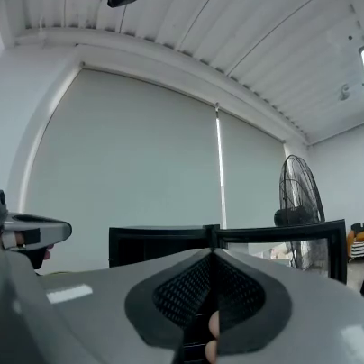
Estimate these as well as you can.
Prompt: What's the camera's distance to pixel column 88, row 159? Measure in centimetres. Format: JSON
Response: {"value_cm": 103.1}

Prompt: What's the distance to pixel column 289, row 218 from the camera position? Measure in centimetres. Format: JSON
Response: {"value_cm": 60.9}

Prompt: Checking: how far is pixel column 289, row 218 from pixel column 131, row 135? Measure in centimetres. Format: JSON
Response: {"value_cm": 137.9}

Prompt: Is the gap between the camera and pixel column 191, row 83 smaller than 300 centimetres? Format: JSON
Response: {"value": true}

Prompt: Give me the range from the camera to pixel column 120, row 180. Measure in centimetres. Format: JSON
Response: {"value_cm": 108.6}

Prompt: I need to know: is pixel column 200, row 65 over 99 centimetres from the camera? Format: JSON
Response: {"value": true}

